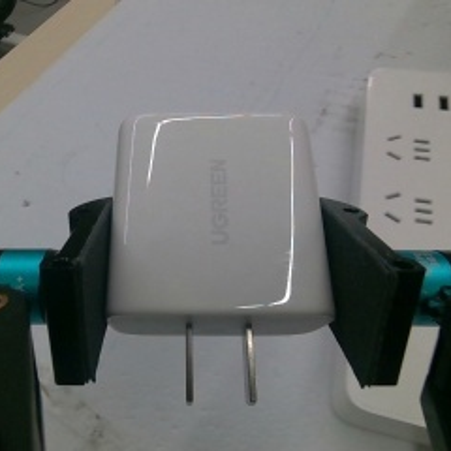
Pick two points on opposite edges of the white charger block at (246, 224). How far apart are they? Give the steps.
Actual size ≈ 4.7 cm
Edges: (113, 224), (322, 224)
Size in the image = 322 - 113 = 209 px
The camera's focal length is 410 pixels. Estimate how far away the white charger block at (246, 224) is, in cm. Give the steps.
Distance = focal length * actual size / size in the image = 410 * 4.7 / 209 = 9.2 cm
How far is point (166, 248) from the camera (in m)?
0.090
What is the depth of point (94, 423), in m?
0.196
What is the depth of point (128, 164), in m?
0.099
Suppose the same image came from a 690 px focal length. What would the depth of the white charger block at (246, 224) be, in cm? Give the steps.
Distance = focal length * actual size / size in the image = 690 * 4.7 / 209 = 15.5 cm
